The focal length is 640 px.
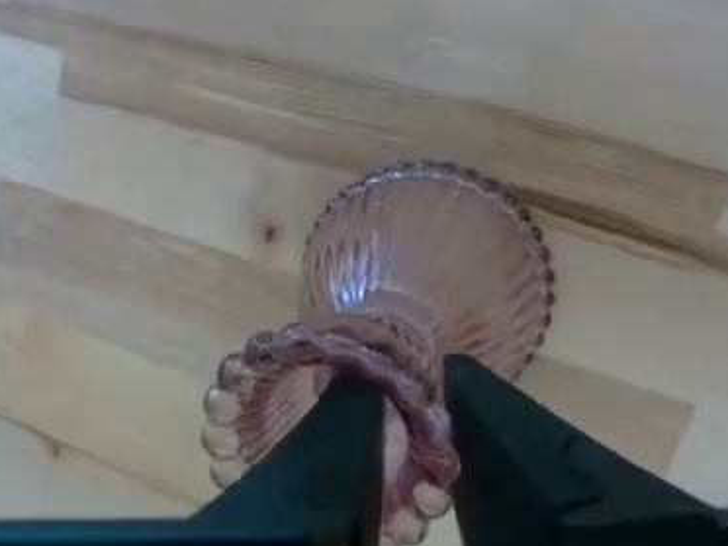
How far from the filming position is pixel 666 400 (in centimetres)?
16.2

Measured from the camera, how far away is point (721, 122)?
0.467 feet

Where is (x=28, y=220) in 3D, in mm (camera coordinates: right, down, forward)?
(-108, -17, 204)

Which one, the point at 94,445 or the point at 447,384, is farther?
the point at 94,445

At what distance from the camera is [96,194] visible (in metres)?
0.19

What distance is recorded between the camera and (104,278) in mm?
201

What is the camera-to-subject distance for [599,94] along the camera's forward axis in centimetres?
14.8

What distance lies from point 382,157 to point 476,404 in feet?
0.31

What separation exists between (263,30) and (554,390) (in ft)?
0.40

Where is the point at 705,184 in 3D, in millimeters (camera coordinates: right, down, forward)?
(79, -20, 147)

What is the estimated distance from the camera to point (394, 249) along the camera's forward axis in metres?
0.13

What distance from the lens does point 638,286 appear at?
15.7cm

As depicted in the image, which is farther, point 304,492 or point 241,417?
point 241,417

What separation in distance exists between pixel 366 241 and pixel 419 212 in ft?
0.05

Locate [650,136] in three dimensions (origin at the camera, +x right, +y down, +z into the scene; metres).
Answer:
(0.067, -0.032, 0.147)

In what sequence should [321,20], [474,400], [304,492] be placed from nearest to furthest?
1. [304,492]
2. [474,400]
3. [321,20]

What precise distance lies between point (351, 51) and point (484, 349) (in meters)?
0.08

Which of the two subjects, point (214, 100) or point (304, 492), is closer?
point (304, 492)

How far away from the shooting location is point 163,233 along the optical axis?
0.19 m

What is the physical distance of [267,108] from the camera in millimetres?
171

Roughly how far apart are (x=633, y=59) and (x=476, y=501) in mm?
109

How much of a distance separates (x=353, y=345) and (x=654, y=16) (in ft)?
0.34

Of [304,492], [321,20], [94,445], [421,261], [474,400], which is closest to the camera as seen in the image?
[304,492]
